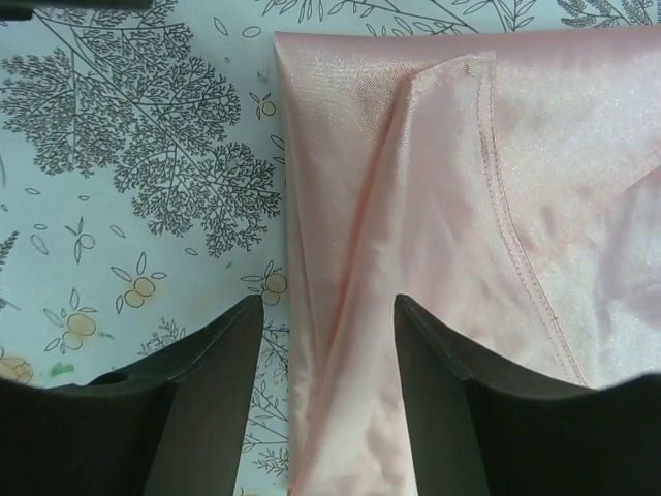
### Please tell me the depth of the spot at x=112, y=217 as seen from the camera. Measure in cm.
Approximately 17.7 cm.

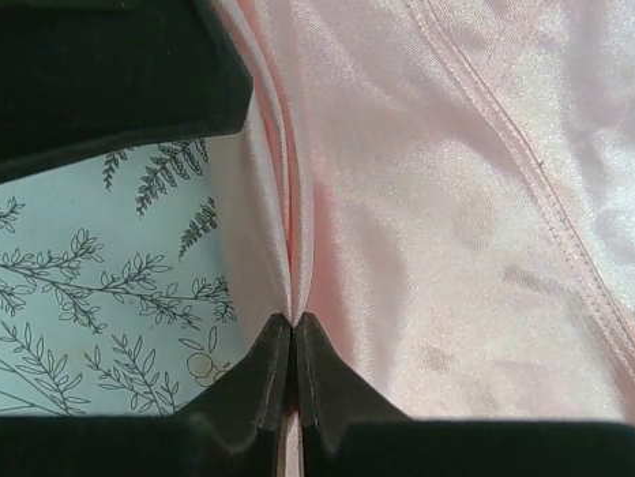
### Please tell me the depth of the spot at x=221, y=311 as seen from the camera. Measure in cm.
Approximately 17.7 cm.

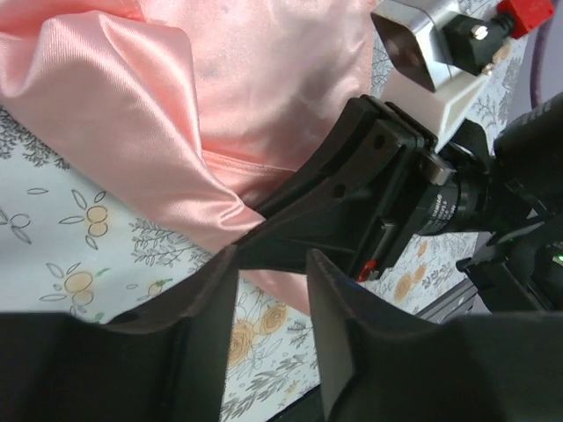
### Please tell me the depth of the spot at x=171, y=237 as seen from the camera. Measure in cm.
Approximately 20.2 cm.

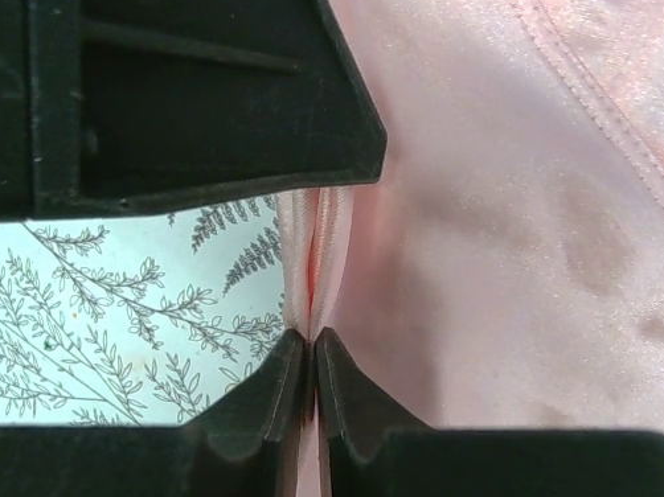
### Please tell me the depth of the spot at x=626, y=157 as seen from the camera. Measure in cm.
Approximately 14.0 cm.

